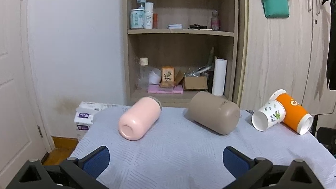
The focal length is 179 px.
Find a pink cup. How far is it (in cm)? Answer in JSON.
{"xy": [138, 118], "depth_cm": 34.9}
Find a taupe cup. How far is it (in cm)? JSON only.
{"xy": [213, 111], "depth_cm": 36.5}
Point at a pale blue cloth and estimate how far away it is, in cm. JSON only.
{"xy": [174, 150], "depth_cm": 33.2}
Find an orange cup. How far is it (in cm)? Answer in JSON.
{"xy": [293, 111], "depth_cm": 37.6}
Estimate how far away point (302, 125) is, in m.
0.345
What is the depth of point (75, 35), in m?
1.011
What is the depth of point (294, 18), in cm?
55.5
